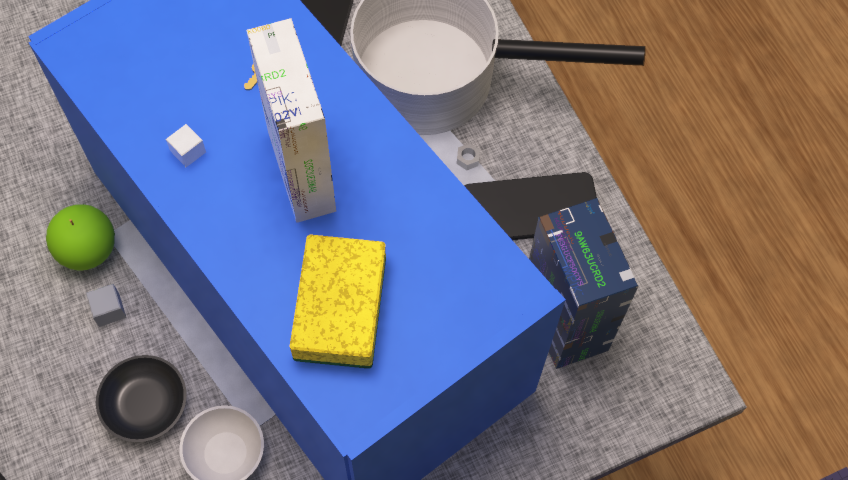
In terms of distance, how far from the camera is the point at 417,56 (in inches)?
57.81

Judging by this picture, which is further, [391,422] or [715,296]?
[715,296]

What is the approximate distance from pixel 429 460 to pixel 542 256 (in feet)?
0.77

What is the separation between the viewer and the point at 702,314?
89.65 inches

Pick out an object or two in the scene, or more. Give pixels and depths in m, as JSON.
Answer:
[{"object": "nut", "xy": [468, 150], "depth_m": 1.411}, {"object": "cube", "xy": [186, 145], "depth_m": 1.087}]

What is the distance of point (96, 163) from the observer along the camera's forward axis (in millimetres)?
1312

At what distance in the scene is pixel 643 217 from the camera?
236.0 centimetres

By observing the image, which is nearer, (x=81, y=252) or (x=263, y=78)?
(x=263, y=78)

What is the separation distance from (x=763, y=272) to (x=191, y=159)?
150.0cm

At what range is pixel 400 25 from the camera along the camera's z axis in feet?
4.88

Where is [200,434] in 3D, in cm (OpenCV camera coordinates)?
(-23.5, 20.5, 126.1)

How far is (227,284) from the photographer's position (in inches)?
41.61

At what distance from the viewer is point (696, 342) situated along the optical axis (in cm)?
132.5

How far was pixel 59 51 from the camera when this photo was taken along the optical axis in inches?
45.47

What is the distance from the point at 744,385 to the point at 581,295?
1185mm

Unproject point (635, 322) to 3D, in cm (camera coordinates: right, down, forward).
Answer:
(23.5, 9.2, 133.4)

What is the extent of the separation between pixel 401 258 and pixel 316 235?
8.1 cm

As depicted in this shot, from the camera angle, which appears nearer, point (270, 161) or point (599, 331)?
point (270, 161)
